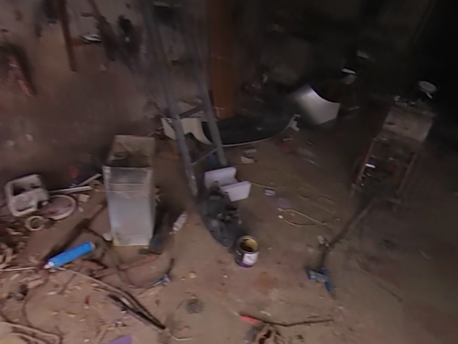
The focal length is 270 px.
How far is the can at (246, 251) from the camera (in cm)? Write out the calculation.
Edges: (246, 235), (246, 267)
Real span ≈ 21.8 cm
Apparent span = 267 - 235 = 32 px
Depth = focal length × real span / apparent span = 270 × 21.8 / 32 = 183.9 cm
